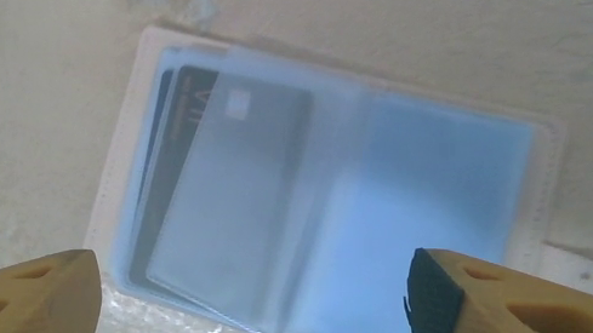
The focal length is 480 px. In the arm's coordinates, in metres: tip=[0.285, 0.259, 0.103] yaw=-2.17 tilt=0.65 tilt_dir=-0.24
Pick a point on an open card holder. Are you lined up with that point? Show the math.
Open card holder: pixel (438, 187)
Where the gripper would land if lowered vertically: (317, 224)
Gap right in the picture ≈ 0.041 m
Gap up in the picture ≈ 0.014 m
Picture right, in the arm's axes = (cos(yaw), sin(yaw)) = (cos(-2.17), sin(-2.17)) = (-0.564, -0.826)
Picture up, in the arm's axes = (-sin(yaw), cos(yaw)) = (0.826, -0.564)
Move = gap right × picture right + gap up × picture up = 0.041 × (-0.564, -0.826) + 0.014 × (0.826, -0.564) = (-0.012, -0.042) m
Goal = tip + move = (0.285, 0.259) + (-0.012, -0.042) = (0.273, 0.217) m
Distance to move = √((-0.012)² + (-0.042)²) = 0.044 m
Lined up (within 0.02 m)? 0.044 ≥ 0.02, so no
